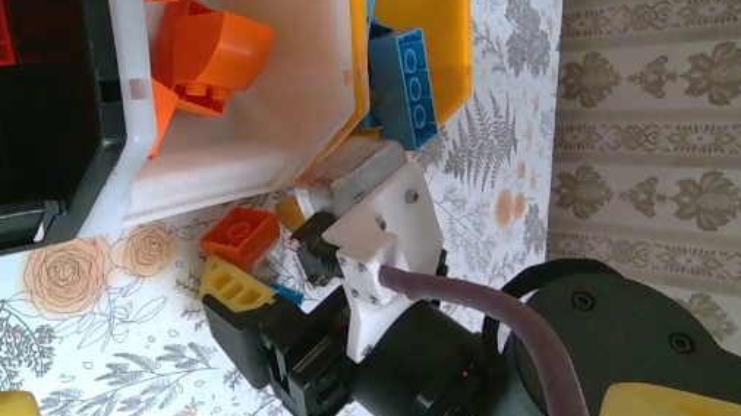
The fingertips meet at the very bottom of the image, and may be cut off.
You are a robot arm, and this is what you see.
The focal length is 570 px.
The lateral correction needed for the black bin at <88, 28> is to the left.
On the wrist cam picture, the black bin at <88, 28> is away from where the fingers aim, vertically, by 1.7 inches up.
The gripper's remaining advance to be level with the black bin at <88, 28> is 4.3 inches.
